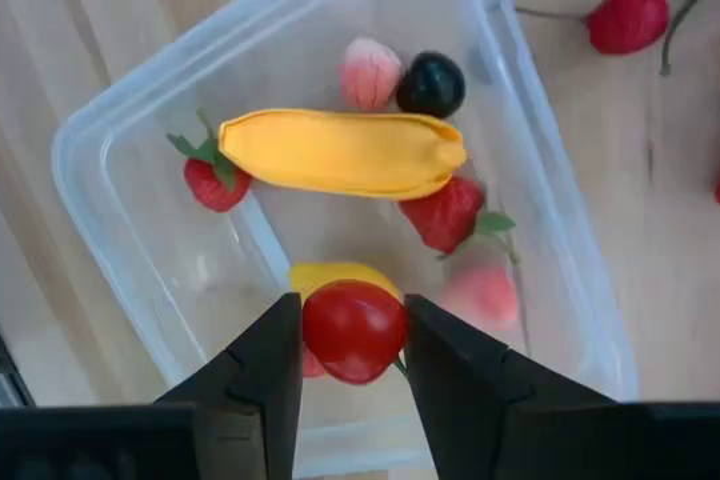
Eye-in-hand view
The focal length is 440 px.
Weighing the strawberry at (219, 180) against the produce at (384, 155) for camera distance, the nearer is the produce.
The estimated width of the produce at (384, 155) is 3.2cm.
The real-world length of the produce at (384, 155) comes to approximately 9.7cm.
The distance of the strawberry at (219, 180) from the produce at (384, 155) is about 7.6cm.
